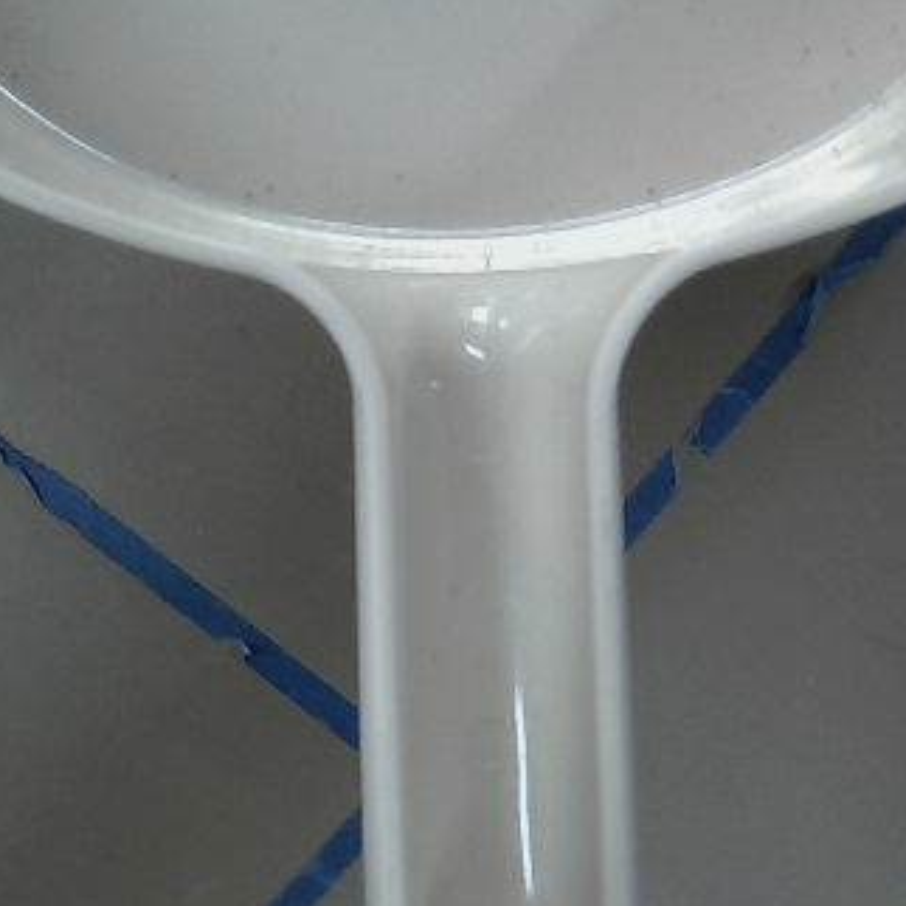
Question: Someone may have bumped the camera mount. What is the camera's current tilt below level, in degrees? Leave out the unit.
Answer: 85

